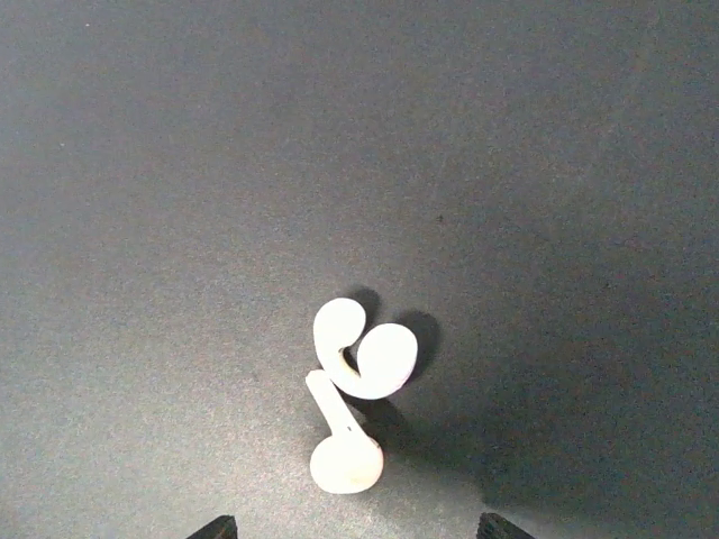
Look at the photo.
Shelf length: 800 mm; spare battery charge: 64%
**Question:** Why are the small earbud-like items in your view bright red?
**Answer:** They aren't red; they are white.

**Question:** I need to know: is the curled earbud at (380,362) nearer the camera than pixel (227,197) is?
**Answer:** Yes

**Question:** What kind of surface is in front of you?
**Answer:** It is a plain, dark grey surface.

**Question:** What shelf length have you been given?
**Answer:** 800 mm

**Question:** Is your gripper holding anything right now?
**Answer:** No, the gripper isn't holding or touching anything.

